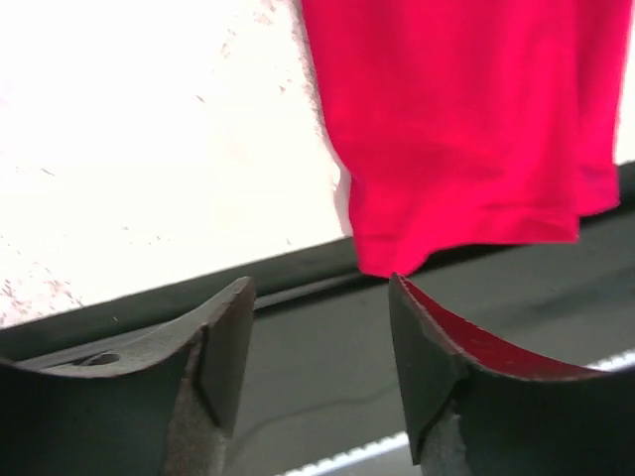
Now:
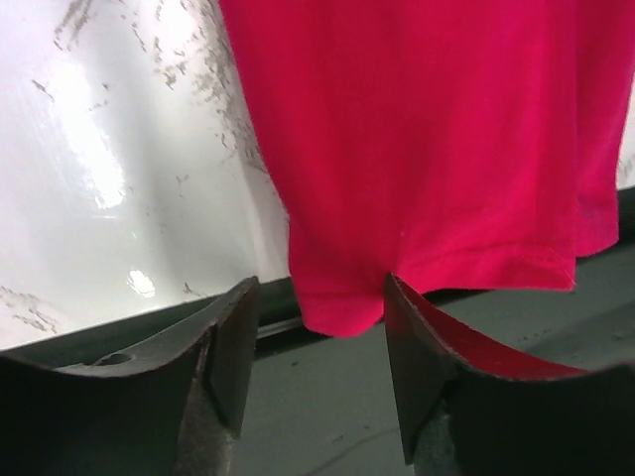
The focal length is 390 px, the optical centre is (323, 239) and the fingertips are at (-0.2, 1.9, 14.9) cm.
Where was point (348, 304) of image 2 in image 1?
[397, 247]
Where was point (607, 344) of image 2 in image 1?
[624, 297]
